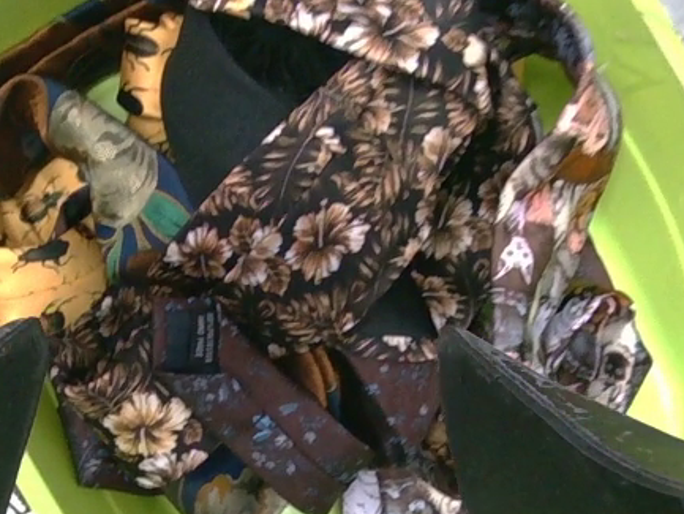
> How long would a straight line from the spot at pixel (433,241) to the spot at pixel (239,448) be? Report lengths in centimetres.
10.9 cm
> How long would a straight line from the spot at pixel (477,364) to the spot at pixel (498,503) be? Report lengths in centimetres.
2.4 cm
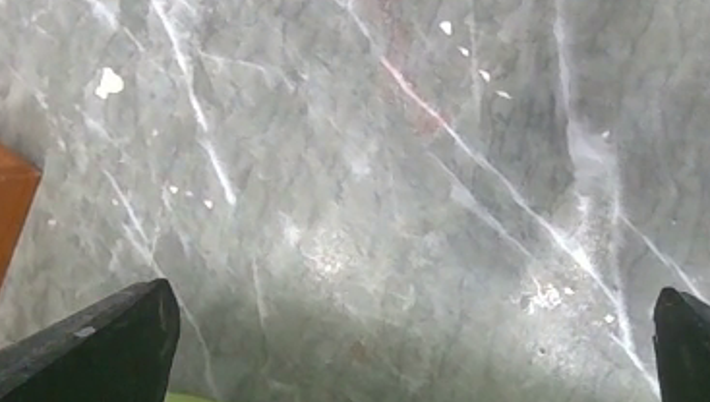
> How long would a straight line from the spot at pixel (0,39) to the spot at pixel (329,383) be? Report lengths in centimetres.
19.2 cm
> How long would a straight line from the spot at pixel (20,163) to the spot at pixel (177,35) be? Report lengths in centimetres.
8.7 cm
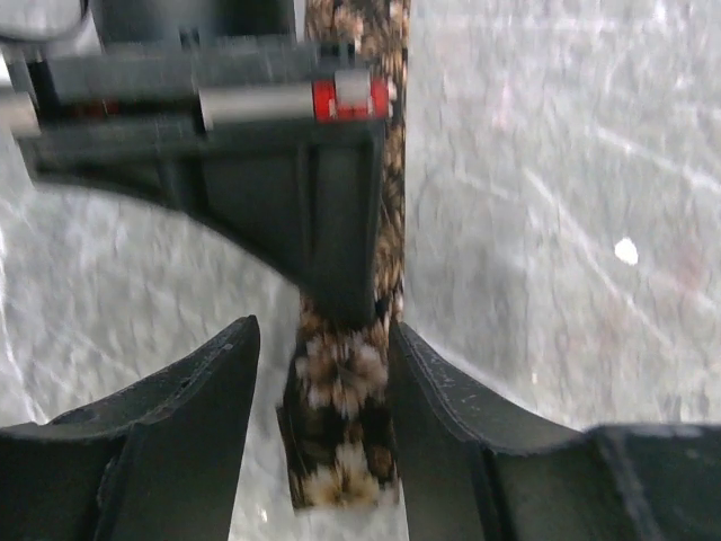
> How long would a straight line from the spot at pixel (197,450) to the spot at pixel (128,296) be? Report lengths in centimetres.
14.6 cm
> How long would a straight line from the spot at pixel (414,198) to the spot at pixel (142,210) be? Report lengths in centimetres.
12.6 cm
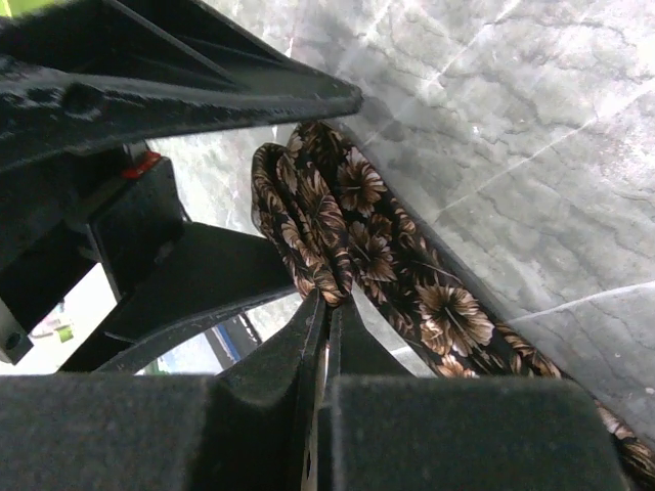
> How long would a straight line from the spot at pixel (198,97) to the spot at pixel (646,295) be? Report lengths in centimetres.
12.1 cm
> How long would a straight line from the spot at pixel (223,71) to the spot at pixel (227,155) be? Report lengths in centimetres.
15.0 cm
